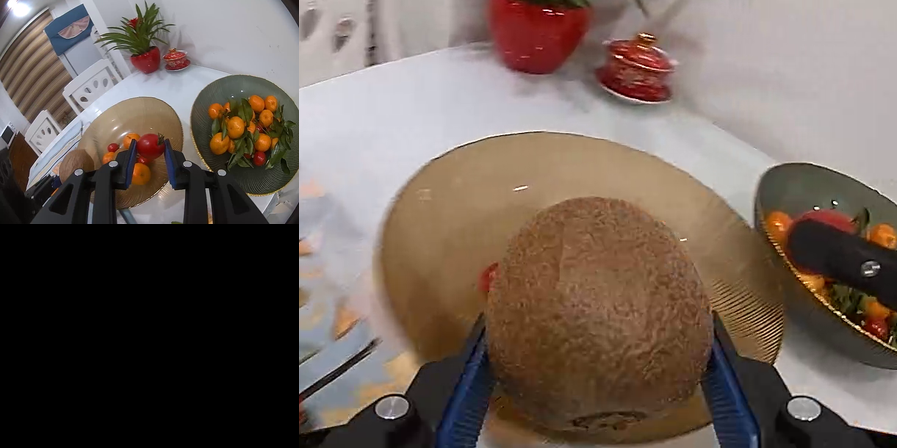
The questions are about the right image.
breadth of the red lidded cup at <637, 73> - 96mm
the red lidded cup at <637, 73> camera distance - 594mm
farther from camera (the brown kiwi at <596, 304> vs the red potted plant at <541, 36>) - The red potted plant
